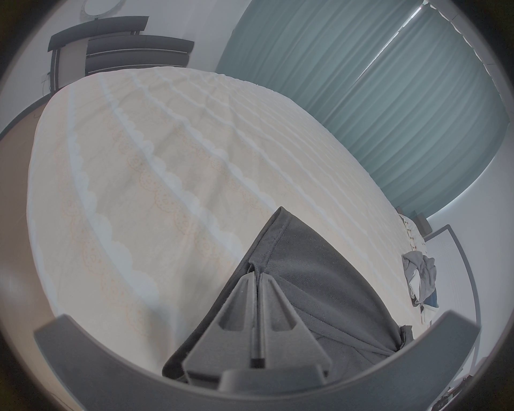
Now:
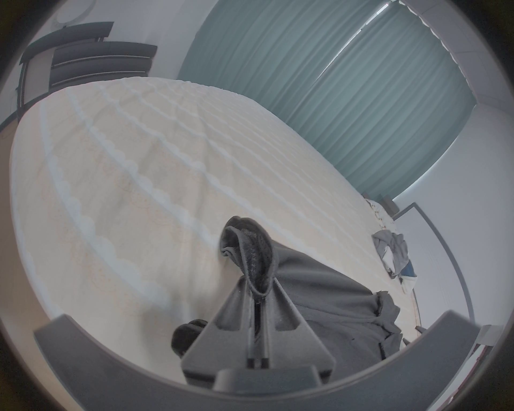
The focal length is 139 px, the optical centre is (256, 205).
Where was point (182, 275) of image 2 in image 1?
[177, 271]
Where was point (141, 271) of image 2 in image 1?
[133, 258]
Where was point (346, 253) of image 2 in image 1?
[374, 273]
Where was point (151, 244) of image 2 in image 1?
[150, 230]
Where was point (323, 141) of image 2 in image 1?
[359, 148]
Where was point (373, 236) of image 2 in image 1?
[404, 256]
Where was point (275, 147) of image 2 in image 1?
[308, 146]
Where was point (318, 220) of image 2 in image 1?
[349, 231]
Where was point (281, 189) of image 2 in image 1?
[311, 190]
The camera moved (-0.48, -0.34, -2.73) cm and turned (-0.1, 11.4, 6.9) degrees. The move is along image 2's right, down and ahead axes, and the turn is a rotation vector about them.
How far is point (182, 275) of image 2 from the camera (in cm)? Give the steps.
Same point in image 1: (177, 271)
Lens distortion: too large to triangulate
Depth by eye ≈ 10.3 cm
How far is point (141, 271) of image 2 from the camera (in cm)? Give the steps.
Same point in image 1: (133, 258)
Lens distortion: too large to triangulate
Depth by eye ≈ 8.5 cm
